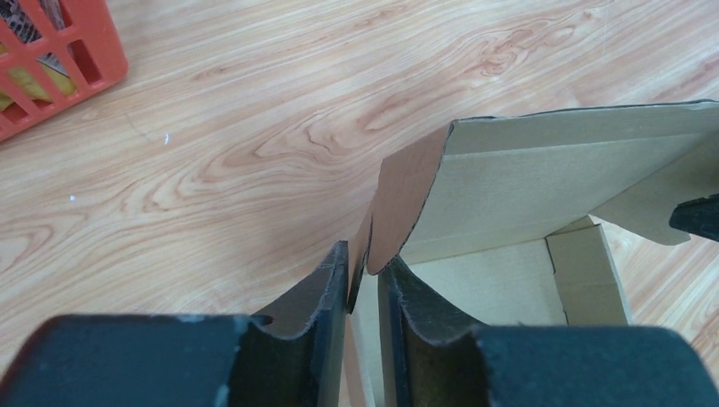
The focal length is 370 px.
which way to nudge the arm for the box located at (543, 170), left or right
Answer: Right
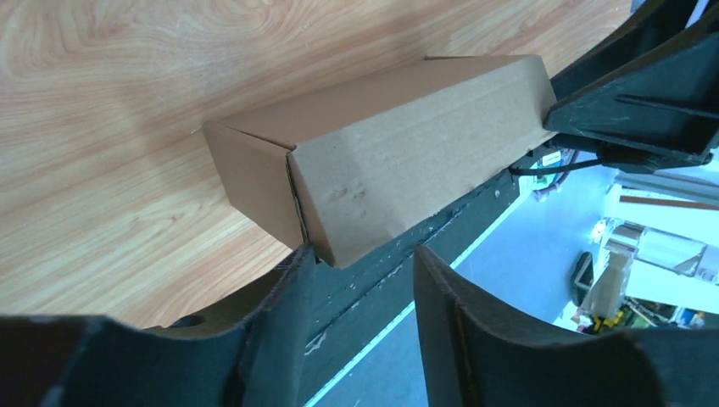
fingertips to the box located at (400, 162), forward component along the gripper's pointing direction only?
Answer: 0.033 meters
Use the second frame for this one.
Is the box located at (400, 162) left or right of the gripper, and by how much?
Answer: Right by 0.016 meters
